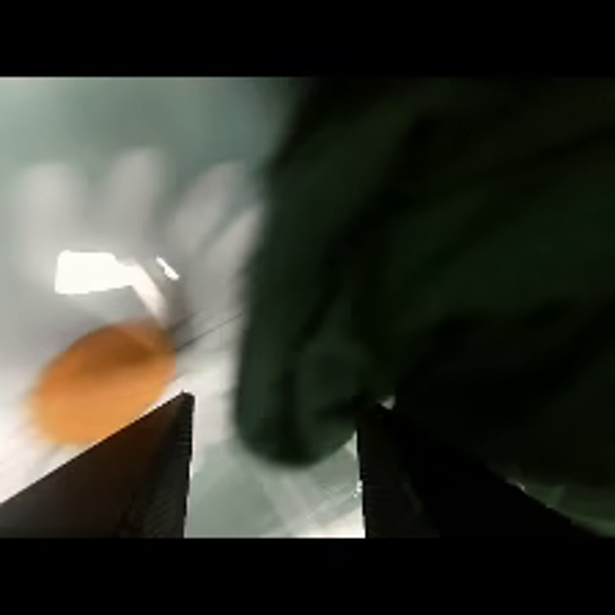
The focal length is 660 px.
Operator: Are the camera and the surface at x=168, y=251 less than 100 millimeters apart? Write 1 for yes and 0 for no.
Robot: 0
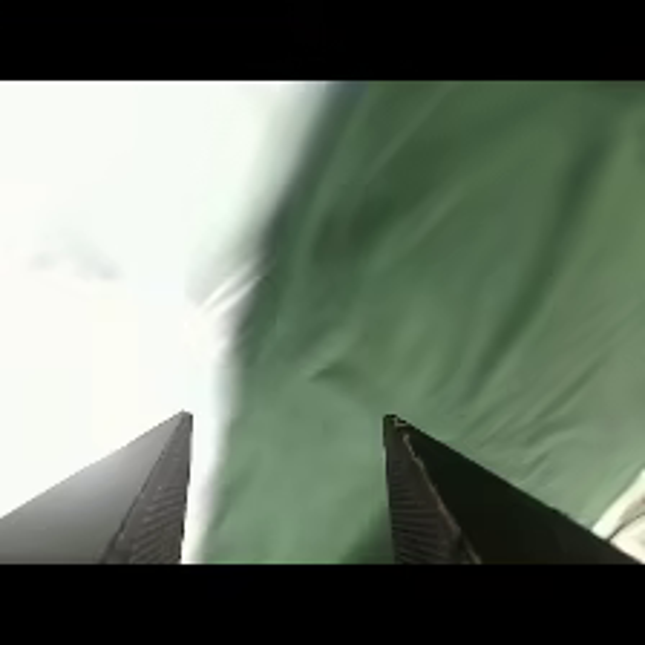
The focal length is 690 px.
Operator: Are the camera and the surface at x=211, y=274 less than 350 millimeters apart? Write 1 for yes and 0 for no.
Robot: 1
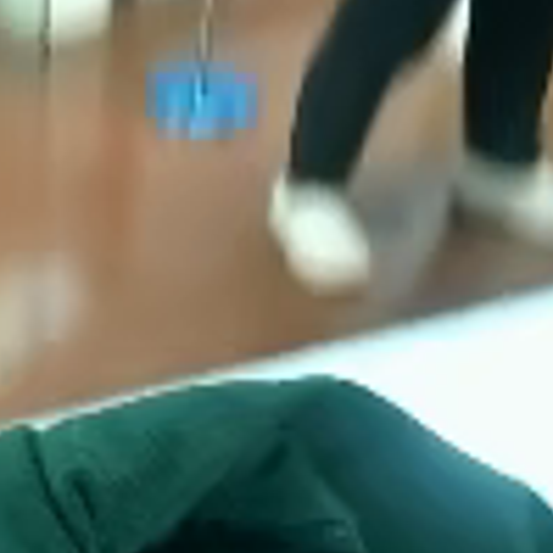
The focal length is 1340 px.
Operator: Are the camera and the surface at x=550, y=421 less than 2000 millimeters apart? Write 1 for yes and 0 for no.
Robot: 1
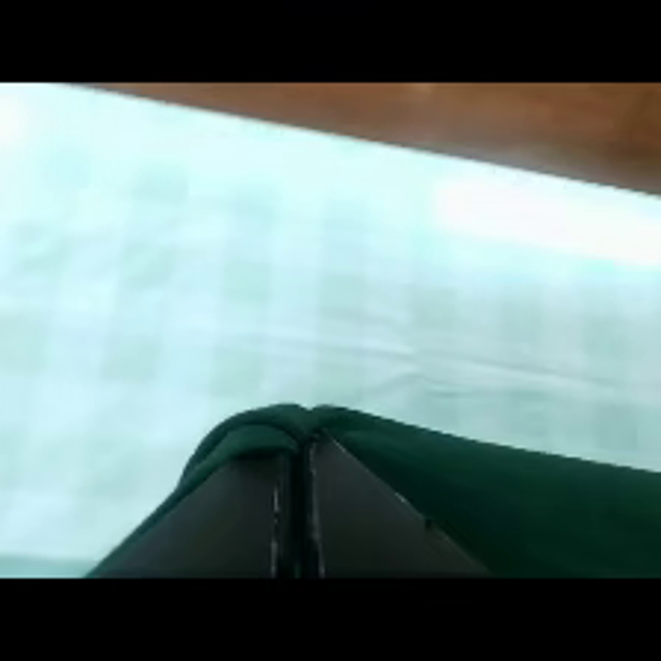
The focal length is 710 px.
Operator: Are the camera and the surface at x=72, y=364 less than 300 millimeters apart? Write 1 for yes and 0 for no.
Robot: 0
